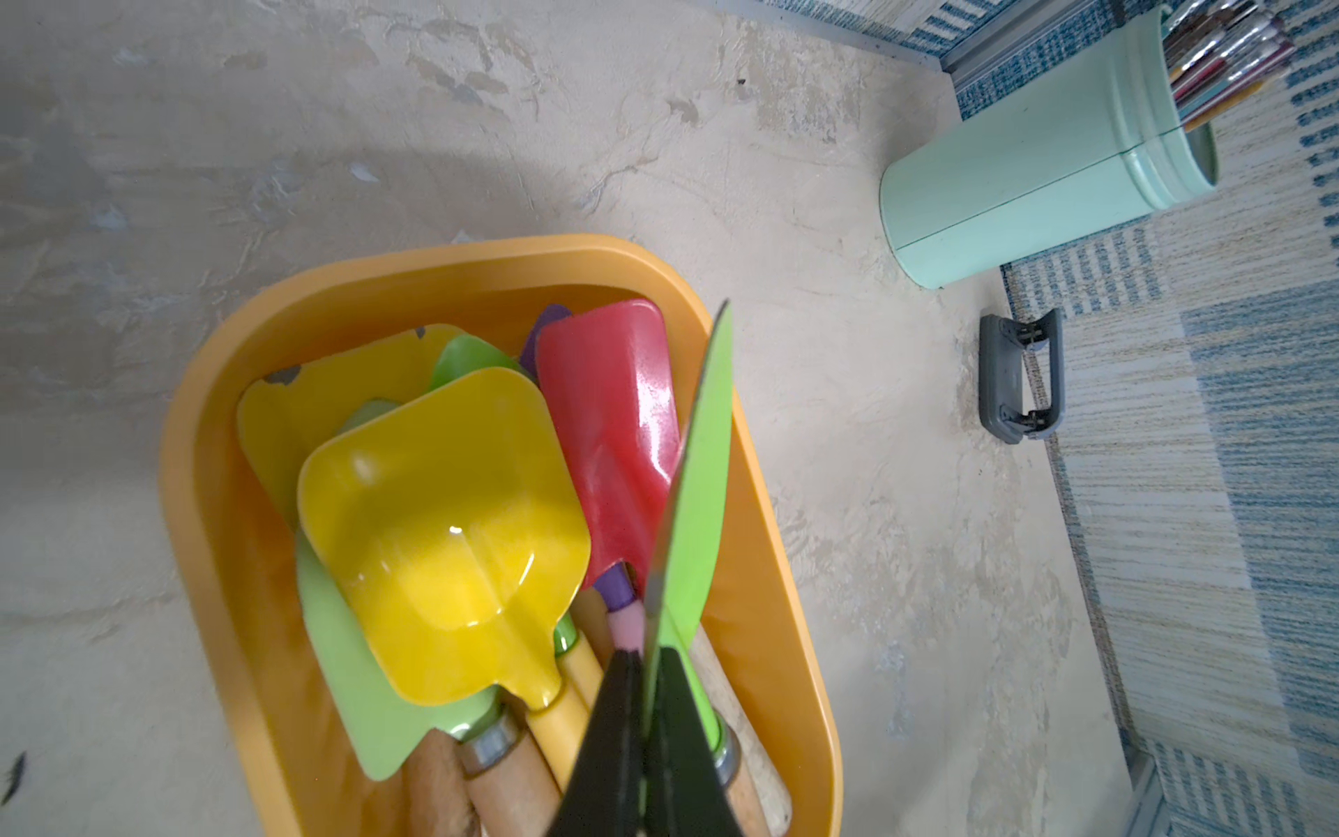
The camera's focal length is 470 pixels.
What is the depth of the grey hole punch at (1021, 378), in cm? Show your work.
True span ~ 10.6 cm
Edge pixels: (1020, 322), (1023, 439)
Span in pixels = sqrt((1023 - 1020)**2 + (439 - 322)**2) = 117 px
Distance from the camera = focal length * true span / span in pixels = 470 * 10.6 / 117 = 42.6 cm
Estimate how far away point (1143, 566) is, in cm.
47.4
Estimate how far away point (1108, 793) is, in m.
0.436
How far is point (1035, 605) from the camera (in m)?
0.415
